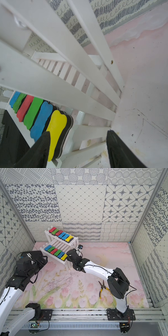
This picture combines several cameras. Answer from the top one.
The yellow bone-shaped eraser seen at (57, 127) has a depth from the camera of 16 cm.
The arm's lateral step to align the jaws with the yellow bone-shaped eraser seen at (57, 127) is 3 cm left.
